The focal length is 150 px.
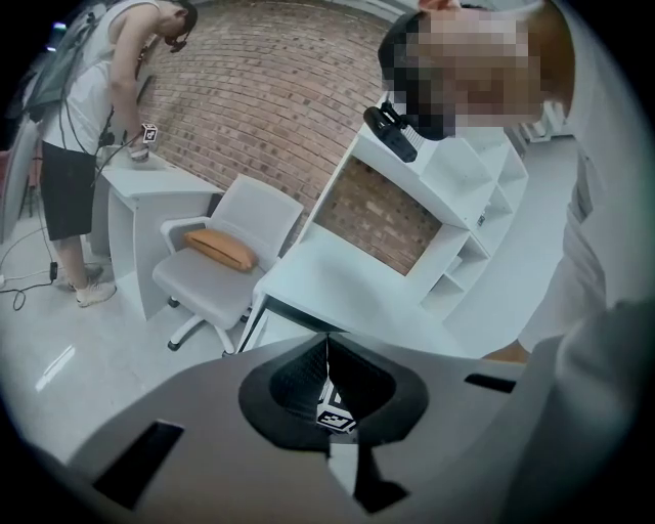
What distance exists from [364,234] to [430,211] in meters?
0.419

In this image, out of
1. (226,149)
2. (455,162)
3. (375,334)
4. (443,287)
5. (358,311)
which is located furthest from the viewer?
(443,287)

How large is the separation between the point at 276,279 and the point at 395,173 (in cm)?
68.4

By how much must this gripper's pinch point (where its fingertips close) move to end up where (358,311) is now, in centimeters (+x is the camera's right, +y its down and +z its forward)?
(8.7, 9.8, 32.1)

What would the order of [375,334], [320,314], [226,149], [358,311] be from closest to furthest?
[320,314]
[375,334]
[358,311]
[226,149]

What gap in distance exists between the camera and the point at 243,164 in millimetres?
772

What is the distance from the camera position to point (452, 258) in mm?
651

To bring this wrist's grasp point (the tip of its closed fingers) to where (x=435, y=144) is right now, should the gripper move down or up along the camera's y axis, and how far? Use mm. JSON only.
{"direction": "up", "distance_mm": 521}

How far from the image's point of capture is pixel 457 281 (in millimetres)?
784

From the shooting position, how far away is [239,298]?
622 millimetres

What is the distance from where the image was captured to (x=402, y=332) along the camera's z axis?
1.501ft

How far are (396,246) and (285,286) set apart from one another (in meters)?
0.824

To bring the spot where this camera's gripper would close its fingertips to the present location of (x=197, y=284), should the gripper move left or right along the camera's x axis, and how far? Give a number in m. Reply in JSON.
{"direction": "left", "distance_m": 0.552}

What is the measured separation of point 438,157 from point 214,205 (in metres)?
1.329

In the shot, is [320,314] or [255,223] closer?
[320,314]

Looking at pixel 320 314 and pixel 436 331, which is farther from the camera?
pixel 436 331

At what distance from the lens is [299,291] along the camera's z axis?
37.3 cm

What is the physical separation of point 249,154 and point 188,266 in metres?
0.700

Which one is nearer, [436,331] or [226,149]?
[436,331]

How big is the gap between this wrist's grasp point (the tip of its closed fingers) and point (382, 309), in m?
0.467

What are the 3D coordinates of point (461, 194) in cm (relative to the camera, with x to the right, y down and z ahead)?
(79.9, -38.3, 70.6)

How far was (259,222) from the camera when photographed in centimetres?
80.1

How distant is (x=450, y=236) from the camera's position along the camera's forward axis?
2.331ft

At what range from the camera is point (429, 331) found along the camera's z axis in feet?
1.904

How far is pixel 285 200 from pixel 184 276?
623 mm

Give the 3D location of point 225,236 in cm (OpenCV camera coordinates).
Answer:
(-52.3, -11.8, 72.2)

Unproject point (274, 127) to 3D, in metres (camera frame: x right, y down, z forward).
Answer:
(-0.291, -0.754, 0.700)
